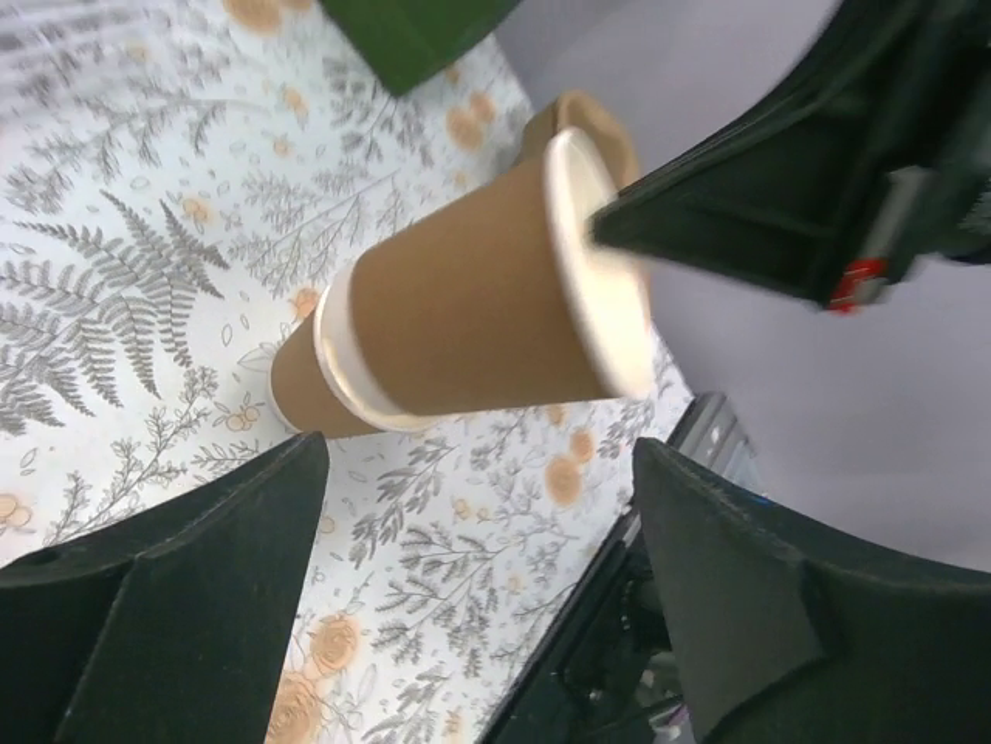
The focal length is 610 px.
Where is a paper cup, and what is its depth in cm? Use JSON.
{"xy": [486, 309], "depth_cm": 17.4}
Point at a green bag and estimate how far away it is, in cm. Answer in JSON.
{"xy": [408, 39], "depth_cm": 42.9}
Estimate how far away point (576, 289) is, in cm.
15.8
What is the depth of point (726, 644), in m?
0.095
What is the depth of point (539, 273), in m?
0.162
